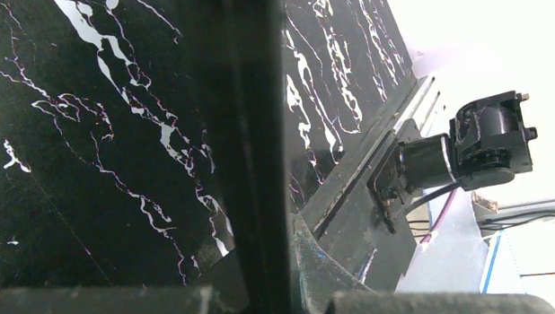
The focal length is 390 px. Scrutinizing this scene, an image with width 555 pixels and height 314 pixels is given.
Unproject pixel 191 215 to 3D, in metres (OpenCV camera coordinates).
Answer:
(-0.051, 0.035, 0.232)

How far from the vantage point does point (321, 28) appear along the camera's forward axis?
426mm

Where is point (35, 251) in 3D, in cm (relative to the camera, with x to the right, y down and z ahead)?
(-10.3, 4.0, 16.5)

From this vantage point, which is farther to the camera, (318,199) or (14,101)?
(318,199)

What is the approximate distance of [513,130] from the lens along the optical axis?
15.26 inches

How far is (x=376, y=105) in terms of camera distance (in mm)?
492

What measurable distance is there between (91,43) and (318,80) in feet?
0.750

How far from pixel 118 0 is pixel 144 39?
25 millimetres

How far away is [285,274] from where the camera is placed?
0.068 metres

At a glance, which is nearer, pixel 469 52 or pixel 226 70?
pixel 226 70

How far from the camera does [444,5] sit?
650 mm

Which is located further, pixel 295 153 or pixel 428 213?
pixel 428 213

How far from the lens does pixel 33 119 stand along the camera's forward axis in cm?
17.9

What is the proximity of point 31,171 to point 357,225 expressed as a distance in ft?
0.948

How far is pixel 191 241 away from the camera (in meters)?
0.227

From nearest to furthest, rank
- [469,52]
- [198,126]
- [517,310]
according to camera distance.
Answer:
[517,310] < [198,126] < [469,52]

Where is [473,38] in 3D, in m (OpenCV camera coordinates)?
(0.331, -0.200, 0.651)

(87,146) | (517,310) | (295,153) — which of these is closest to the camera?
(517,310)

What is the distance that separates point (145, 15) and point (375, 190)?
0.285m

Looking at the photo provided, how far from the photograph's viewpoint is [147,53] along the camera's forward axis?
238mm

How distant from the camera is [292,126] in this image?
337 mm

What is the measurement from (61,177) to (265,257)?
153 mm

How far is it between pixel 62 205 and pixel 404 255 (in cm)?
37.3
